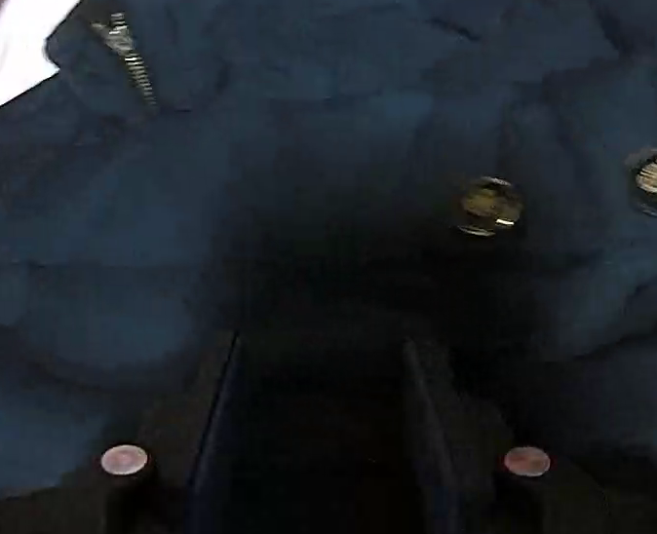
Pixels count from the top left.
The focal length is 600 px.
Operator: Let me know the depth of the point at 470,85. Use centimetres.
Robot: 16.0 centimetres
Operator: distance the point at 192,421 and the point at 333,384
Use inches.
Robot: 2.1 inches
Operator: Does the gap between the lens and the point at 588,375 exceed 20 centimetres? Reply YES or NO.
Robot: NO
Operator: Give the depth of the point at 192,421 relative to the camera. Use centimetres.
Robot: 9.1 centimetres
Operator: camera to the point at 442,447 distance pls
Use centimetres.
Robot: 8.6 centimetres
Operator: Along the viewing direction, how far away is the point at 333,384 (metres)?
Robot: 0.139 metres
